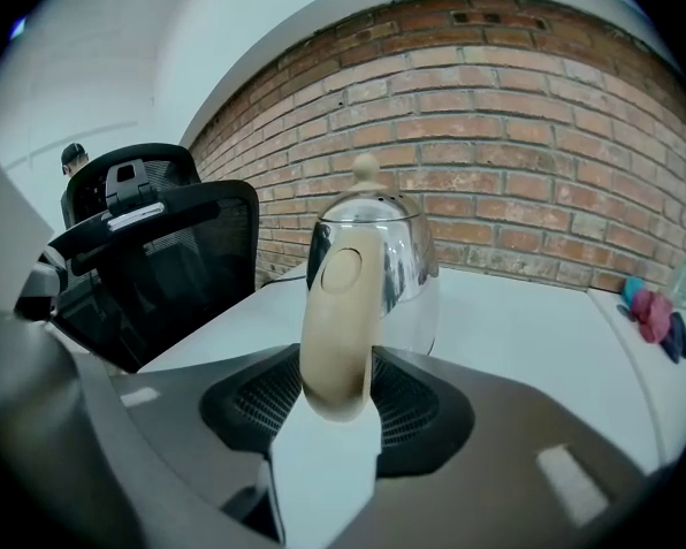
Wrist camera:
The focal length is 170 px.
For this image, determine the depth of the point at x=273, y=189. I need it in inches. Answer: 24.1 inches
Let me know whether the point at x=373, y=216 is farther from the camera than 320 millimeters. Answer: No
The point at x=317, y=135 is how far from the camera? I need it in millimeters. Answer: 425 millimeters
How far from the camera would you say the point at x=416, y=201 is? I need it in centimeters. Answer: 39.0 centimeters
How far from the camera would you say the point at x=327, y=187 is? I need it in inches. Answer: 19.4 inches
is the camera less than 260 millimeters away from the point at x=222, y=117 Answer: No
